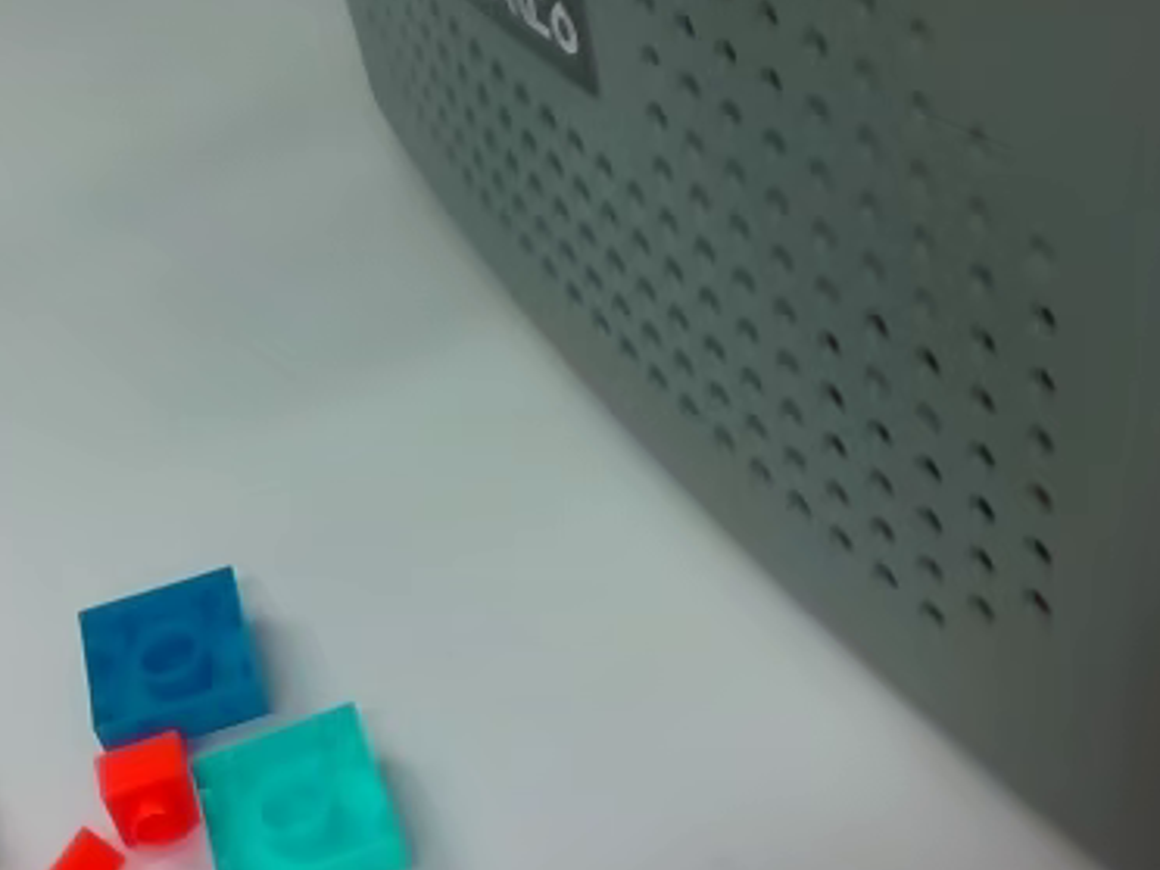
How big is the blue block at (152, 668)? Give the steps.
Physical span ≈ 3.1 cm
Edge pixels: (93, 685), (252, 641)
Apparent span = √((252 − 93)² + (685 − 641)²) = 165 px
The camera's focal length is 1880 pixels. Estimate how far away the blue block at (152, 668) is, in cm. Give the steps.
Depth = focal length × physical span ÷ apparent span = 1880 × 3.1 ÷ 165 = 35.3 cm
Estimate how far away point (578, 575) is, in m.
0.36
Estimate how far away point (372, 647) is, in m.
0.36
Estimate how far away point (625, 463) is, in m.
0.38
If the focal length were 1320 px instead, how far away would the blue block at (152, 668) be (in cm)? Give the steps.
Depth = focal length × physical span ÷ apparent span = 1320 × 3.1 ÷ 165 = 24.8 cm
